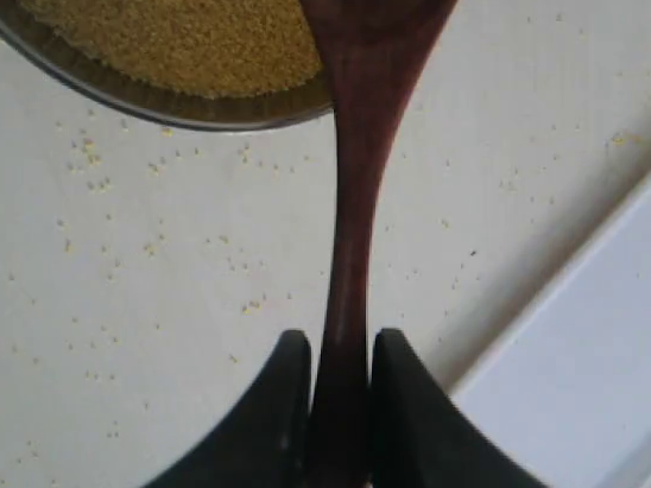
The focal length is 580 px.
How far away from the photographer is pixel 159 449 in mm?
279

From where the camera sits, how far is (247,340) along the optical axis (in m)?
0.267

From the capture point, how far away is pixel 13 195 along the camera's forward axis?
8.35 inches

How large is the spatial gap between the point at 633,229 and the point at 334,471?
0.267 m

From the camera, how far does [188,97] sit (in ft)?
0.547

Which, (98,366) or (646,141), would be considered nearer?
(98,366)

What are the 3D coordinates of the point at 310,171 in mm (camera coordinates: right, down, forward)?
(-6, -30, 241)

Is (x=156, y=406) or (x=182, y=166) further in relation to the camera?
(x=156, y=406)

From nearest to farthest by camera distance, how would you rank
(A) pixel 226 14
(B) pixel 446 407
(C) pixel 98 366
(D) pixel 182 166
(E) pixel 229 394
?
(B) pixel 446 407 → (A) pixel 226 14 → (D) pixel 182 166 → (C) pixel 98 366 → (E) pixel 229 394

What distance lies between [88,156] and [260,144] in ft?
0.204

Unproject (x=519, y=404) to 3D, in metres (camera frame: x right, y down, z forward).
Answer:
(0.112, 0.092, 0.339)

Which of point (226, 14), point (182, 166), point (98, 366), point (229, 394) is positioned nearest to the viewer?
point (226, 14)

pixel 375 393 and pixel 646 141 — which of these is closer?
pixel 375 393

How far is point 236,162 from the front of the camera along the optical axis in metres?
0.230

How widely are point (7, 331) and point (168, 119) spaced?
0.133 meters

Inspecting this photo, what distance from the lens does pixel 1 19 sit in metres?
0.134

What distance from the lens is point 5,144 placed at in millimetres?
204

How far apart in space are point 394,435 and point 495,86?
0.654 feet

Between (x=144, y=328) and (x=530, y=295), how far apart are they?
19.2 centimetres

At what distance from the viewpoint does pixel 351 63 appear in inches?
4.16

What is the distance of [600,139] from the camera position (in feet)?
0.911

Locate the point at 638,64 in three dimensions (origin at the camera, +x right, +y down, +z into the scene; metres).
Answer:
(0.145, -0.083, 0.266)
